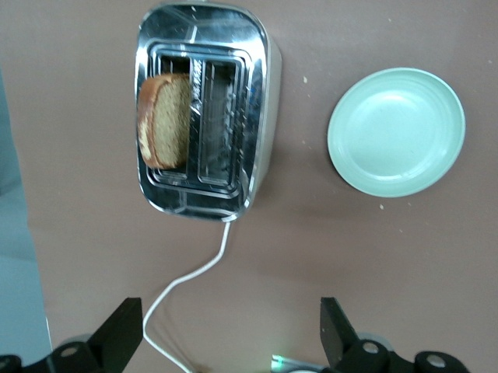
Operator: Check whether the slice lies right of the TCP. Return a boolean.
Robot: False
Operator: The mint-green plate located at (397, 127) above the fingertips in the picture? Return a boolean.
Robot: True.
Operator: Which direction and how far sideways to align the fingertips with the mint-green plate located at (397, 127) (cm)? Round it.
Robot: Compared with the fingertips, the mint-green plate sits off to the side by 24 centimeters to the right.
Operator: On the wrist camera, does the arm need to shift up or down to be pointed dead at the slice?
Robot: To line up on the slice, the camera view shows the gripper should go up.
